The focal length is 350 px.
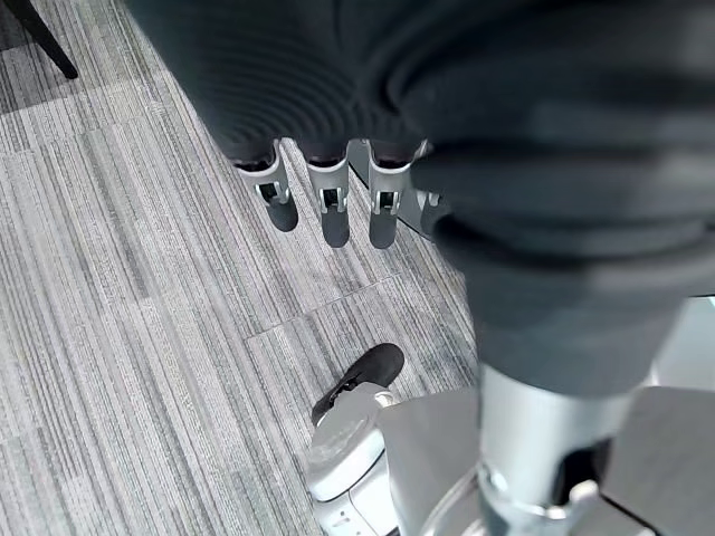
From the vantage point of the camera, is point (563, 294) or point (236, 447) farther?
point (236, 447)

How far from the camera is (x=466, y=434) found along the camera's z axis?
0.207 m

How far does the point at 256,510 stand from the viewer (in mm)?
517

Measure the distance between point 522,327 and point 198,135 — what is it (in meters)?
0.706

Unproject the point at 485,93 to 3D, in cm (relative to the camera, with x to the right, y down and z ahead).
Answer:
(1.8, -2.8, 5.2)

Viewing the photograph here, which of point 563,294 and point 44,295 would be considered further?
point 44,295

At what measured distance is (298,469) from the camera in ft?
1.760

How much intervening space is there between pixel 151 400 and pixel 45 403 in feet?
0.468

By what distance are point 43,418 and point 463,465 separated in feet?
1.985

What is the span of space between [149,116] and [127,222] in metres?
0.202

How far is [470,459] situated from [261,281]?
470 mm

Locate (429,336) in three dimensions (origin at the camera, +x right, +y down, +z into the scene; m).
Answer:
(0.112, 0.086, 0.611)

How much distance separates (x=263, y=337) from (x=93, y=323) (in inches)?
9.89

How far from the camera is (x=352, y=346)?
1.926 ft

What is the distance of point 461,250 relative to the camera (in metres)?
0.069

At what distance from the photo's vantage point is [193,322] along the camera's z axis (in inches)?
21.94

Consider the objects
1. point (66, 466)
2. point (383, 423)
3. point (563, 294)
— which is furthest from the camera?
point (66, 466)

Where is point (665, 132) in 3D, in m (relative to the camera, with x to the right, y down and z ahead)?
(0.039, -0.020, 0.046)

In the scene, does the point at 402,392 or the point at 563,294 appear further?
the point at 402,392

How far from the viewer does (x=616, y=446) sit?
0.134 m

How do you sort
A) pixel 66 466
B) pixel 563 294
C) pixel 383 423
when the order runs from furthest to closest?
pixel 66 466 > pixel 383 423 > pixel 563 294

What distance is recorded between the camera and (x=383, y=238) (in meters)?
0.195

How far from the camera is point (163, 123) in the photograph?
0.623 m
